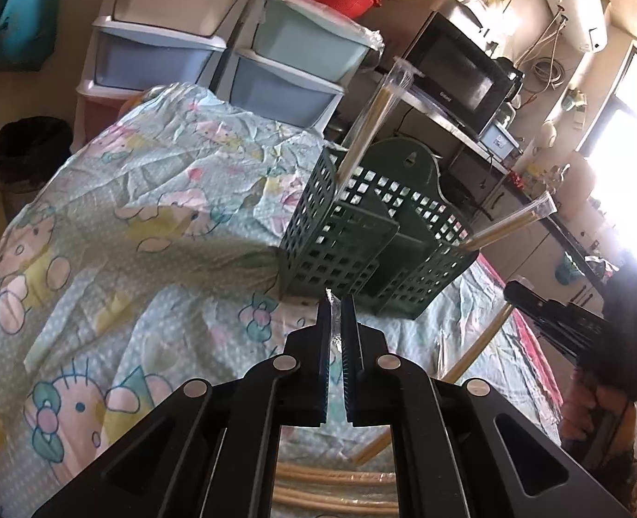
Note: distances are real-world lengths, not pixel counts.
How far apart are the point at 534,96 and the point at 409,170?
191.4 centimetres

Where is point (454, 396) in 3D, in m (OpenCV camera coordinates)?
(0.037, 0.039, 0.066)

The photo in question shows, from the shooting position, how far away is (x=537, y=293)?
1241 millimetres

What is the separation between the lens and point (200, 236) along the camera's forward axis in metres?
0.250

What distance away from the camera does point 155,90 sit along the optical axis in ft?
1.319

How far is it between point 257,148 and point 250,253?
0.805ft

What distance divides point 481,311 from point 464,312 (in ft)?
0.193

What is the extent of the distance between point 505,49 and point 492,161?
77.9 centimetres

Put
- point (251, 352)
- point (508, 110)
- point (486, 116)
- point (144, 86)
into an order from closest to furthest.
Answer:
point (251, 352) → point (144, 86) → point (486, 116) → point (508, 110)

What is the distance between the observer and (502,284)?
1.713 ft

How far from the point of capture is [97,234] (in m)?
0.191

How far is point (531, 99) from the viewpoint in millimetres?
1275

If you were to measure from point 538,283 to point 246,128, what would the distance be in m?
1.600

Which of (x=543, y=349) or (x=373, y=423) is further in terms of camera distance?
(x=543, y=349)

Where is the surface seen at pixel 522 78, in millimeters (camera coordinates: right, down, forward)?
(894, -779, 825)

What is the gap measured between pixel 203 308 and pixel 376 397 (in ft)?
0.564

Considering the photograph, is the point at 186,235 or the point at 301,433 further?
the point at 186,235

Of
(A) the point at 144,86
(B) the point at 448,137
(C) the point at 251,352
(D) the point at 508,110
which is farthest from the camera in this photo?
(B) the point at 448,137

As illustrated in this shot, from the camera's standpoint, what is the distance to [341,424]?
0.619 feet

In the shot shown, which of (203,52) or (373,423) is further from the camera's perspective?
(203,52)

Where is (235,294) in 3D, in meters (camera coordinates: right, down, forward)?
(-0.069, 0.030, 0.230)

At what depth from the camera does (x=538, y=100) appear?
125.5 centimetres

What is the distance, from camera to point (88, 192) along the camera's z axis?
21.0 centimetres
